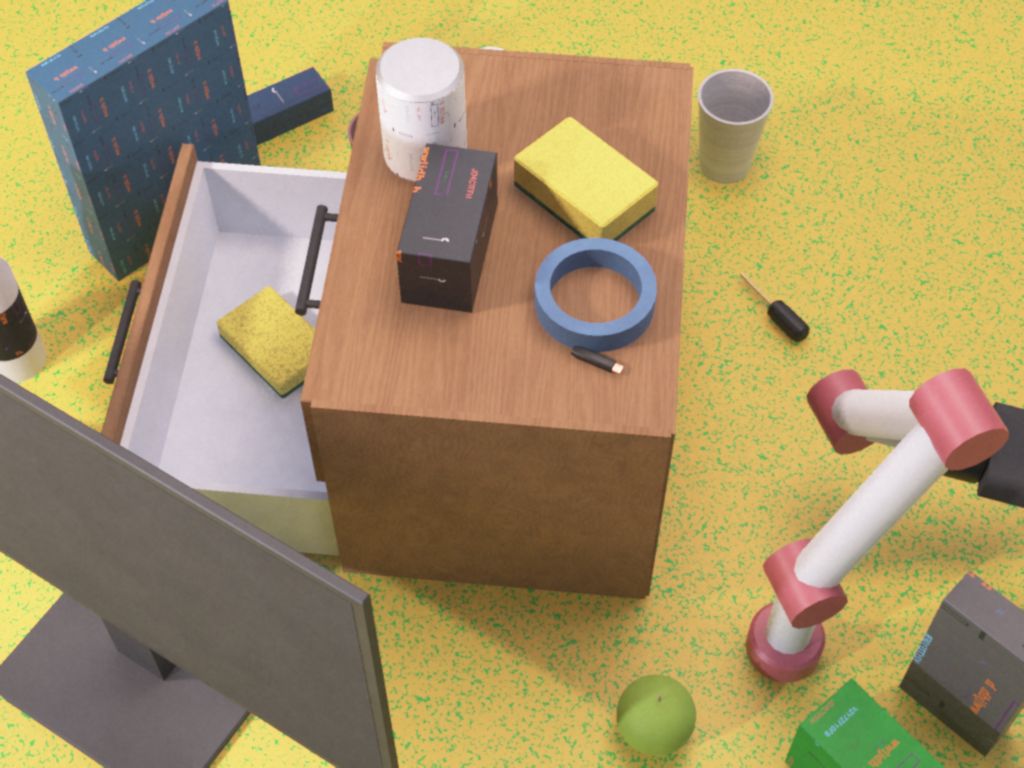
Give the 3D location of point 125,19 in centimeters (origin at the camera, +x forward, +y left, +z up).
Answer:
(155.1, 37.3, 35.1)

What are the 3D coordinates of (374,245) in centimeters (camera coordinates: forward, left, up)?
(138.0, 11.8, 11.9)

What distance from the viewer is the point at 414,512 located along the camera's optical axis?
1.419 metres

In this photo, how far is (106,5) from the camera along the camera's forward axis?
195.4 centimetres

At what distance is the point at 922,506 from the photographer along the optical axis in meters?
1.572

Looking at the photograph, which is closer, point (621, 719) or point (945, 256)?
point (621, 719)

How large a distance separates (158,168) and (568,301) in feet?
1.747

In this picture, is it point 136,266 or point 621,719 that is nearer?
point 621,719

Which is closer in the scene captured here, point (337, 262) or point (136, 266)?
point (337, 262)

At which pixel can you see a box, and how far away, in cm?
[448,228], 130.2 cm

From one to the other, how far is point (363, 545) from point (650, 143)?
0.450 m

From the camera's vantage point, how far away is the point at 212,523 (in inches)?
40.03

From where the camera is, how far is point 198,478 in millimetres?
1577

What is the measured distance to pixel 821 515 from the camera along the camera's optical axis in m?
1.566

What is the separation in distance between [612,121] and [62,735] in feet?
2.423

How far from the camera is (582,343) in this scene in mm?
1310

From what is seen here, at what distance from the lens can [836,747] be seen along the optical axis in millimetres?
1343

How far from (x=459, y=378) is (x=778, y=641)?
389 mm
